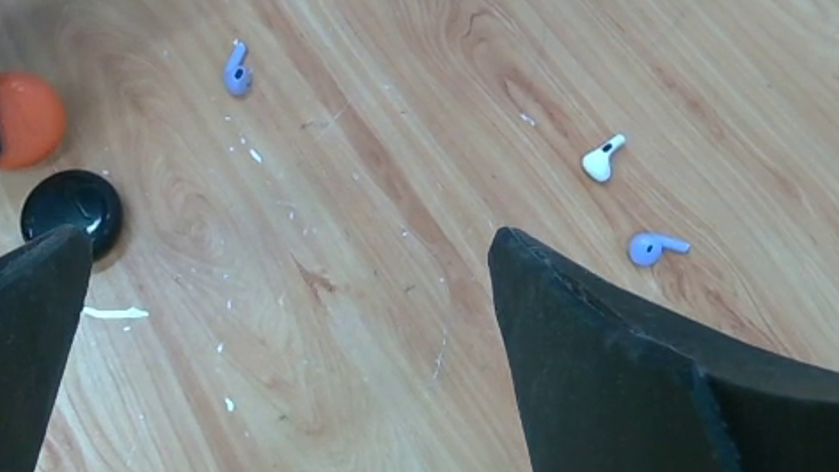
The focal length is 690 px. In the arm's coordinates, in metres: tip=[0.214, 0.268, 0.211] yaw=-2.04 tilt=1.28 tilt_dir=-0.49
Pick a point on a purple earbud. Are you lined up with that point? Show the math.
Purple earbud: pixel (648, 247)
Going straight down, the gripper lands at: (277, 361)
Error right in the image: about 0.188 m
Error up in the image: about 0.055 m
Image right, in the arm's axes = (cos(yaw), sin(yaw)) = (cos(-2.04), sin(-2.04)) = (-0.452, -0.892)
Image up, in the arm's axes = (-sin(yaw), cos(yaw)) = (0.892, -0.452)
Move = error right * image right + error up * image up = 0.188 * (-0.452, -0.892) + 0.055 * (0.892, -0.452) = (-0.036, -0.193) m
New position = tip + move = (0.214, 0.268) + (-0.036, -0.193) = (0.178, 0.075) m
Distance to move = sqrt((-0.036)^2 + (-0.193)^2) = 0.196 m
Lined up (within 0.02 m)? 0.196 >= 0.02, so no
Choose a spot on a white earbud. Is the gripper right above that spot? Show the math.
White earbud: pixel (596, 160)
Going straight down, the gripper lands at: (277, 361)
Error right in the image: about 0.168 m
Error up in the image: about 0.103 m
Image right, in the arm's axes = (cos(yaw), sin(yaw)) = (cos(-2.04), sin(-2.04)) = (-0.452, -0.892)
Image up, in the arm's axes = (-sin(yaw), cos(yaw)) = (0.892, -0.452)
Move = error right * image right + error up * image up = 0.168 * (-0.452, -0.892) + 0.103 * (0.892, -0.452) = (0.016, -0.196) m
New position = tip + move = (0.214, 0.268) + (0.016, -0.196) = (0.230, 0.072) m
Distance to move = sqrt(0.016^2 + (-0.196)^2) = 0.197 m
Lined up (within 0.02 m)? 0.197 >= 0.02, so no
